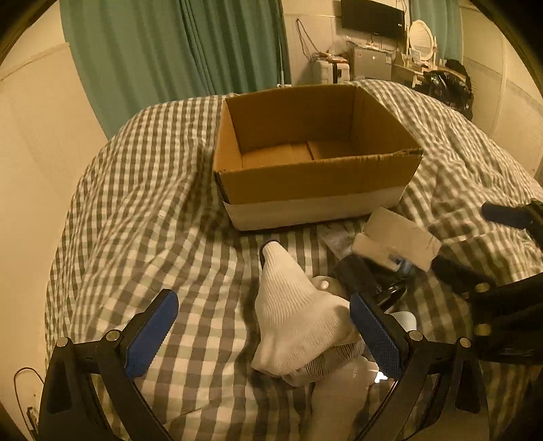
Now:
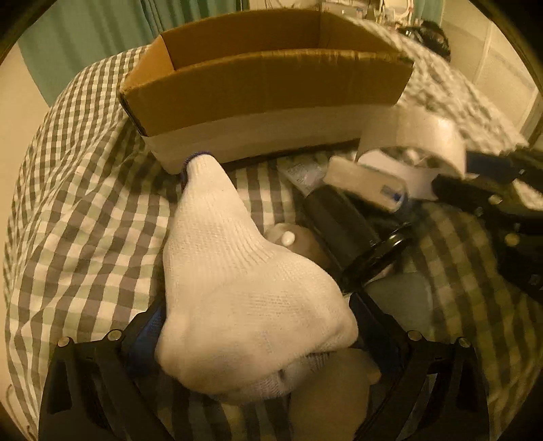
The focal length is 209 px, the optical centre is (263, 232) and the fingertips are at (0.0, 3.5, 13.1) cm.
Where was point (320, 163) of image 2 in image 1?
[348, 231]
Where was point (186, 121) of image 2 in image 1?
[259, 200]
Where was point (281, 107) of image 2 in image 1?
[324, 195]
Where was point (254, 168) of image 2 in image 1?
[300, 232]
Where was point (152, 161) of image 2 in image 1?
[221, 216]
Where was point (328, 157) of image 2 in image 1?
[354, 227]
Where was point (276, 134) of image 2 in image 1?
[319, 211]
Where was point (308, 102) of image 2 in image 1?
[343, 191]
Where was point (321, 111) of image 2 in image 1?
[351, 196]
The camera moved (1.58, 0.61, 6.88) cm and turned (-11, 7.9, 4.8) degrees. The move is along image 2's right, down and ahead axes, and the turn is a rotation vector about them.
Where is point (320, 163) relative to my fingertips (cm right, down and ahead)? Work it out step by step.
Same point in image 1: (348, 231)
Lens distortion: too large to triangulate
Estimated depth ≈ 17.4 cm
Right of the camera ≈ 5.0 cm
Down from the camera ≈ -6.1 cm
Offset = (right, down, depth) - fingertips = (5.0, -6.1, 17.4) - (0.0, 3.5, 13.1) = (5.0, -9.6, 4.3) cm
Would the fingertips close on that exact spot? no
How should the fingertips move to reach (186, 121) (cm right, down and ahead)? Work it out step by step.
Same point in image 1: (259, 200)
Lens distortion: too large to triangulate
Estimated depth ≈ 11.5 cm
Right of the camera ≈ -5.0 cm
Down from the camera ≈ -7.2 cm
Offset = (right, down, depth) - fingertips = (-5.0, -7.2, 11.5) - (0.0, 3.5, 13.1) = (-5.0, -10.7, -1.6) cm
Would the fingertips close on that exact spot? no
